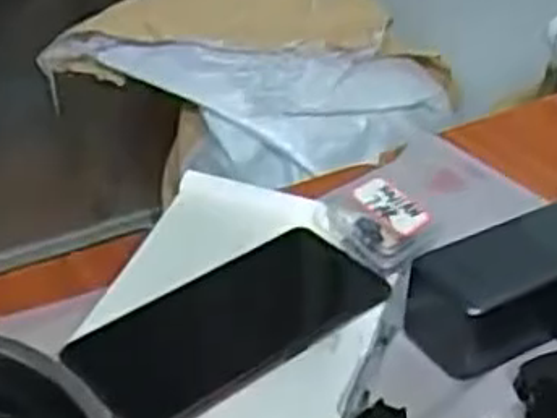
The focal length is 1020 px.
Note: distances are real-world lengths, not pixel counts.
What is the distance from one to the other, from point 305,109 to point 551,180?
1.752 feet

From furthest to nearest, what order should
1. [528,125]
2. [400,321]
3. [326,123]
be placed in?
[326,123] → [528,125] → [400,321]

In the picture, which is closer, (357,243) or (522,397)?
(522,397)

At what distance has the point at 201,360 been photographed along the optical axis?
50.6 cm

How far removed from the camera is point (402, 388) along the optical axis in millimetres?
507

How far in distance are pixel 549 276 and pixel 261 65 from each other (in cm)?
71.1

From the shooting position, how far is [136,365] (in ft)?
1.66

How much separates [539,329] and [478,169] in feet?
0.52

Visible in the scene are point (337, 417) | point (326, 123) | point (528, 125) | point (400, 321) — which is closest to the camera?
point (337, 417)

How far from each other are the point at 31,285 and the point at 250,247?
125 millimetres

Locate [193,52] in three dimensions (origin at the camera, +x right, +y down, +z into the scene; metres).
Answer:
(-0.099, -0.182, 1.185)

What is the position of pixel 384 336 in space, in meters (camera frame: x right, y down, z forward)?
(0.055, 0.066, 0.532)

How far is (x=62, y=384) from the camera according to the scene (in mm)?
435

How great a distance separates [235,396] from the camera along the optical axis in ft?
1.63

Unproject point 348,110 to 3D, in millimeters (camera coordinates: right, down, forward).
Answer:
(82, -114, 1180)

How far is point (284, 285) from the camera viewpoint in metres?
0.55

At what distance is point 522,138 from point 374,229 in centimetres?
17.4

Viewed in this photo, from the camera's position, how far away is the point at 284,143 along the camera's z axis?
48.12 inches

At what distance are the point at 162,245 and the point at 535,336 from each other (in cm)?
20.8

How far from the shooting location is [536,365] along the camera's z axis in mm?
513

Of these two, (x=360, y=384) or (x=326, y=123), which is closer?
(x=360, y=384)

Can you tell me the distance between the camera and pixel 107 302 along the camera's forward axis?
1.797 ft

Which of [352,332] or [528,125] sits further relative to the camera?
[528,125]
